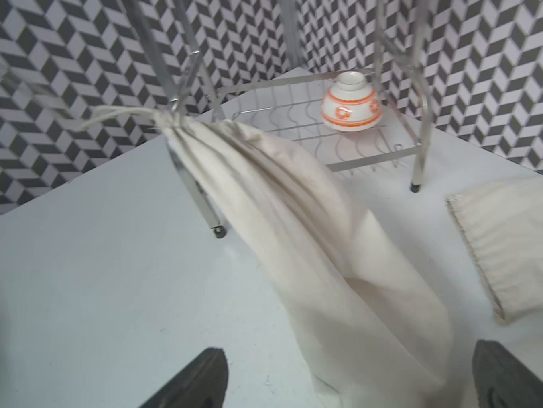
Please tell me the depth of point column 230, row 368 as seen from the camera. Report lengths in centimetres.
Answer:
Approx. 31.1 centimeters
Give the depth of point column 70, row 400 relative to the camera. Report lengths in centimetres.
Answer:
Approx. 34.1 centimeters
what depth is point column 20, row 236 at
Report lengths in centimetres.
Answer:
Approx. 53.6 centimeters
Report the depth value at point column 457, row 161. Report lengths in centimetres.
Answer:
Approx. 41.9 centimeters
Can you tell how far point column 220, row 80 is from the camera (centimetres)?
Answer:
Approx. 72.4 centimeters
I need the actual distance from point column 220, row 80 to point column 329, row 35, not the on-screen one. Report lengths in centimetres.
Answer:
Approx. 29.3 centimeters
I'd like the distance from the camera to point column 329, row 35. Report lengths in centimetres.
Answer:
Approx. 61.6 centimeters
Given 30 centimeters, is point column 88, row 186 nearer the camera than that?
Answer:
No
